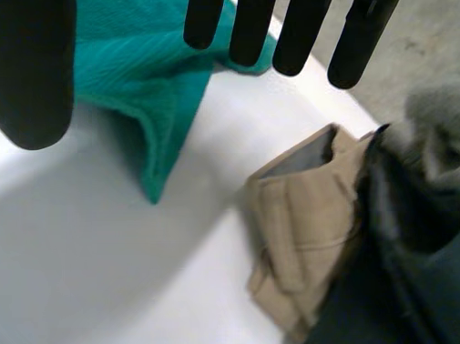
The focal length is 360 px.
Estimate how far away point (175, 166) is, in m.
0.211
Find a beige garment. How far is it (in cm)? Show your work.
Pixel: (302, 195)
Edge pixels: (259, 226), (355, 237)
Span in pixels = sqrt((355 - 259)**2 + (237 - 226)**2) = 97 px
Actual span ~ 4.9 cm
Depth = focal length * actual span / span in pixels = 360 * 4.9 / 97 = 18.2 cm
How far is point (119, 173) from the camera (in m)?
0.183
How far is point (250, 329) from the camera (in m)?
0.174
